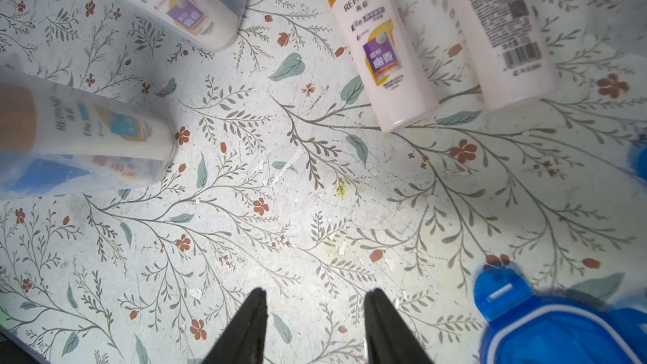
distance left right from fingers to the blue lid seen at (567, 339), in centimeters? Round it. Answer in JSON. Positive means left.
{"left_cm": -15}

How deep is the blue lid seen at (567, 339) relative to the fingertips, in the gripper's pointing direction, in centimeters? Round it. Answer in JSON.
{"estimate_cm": 3}

